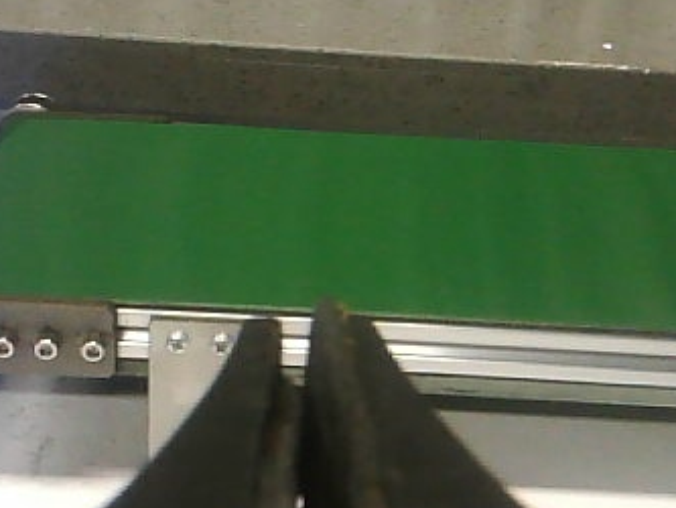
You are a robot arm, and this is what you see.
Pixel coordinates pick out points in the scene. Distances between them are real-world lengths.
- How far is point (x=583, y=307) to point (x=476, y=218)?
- 6.7 centimeters
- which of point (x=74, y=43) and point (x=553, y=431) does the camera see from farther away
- Point (x=74, y=43)
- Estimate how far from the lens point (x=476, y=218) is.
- 40.3 centimeters
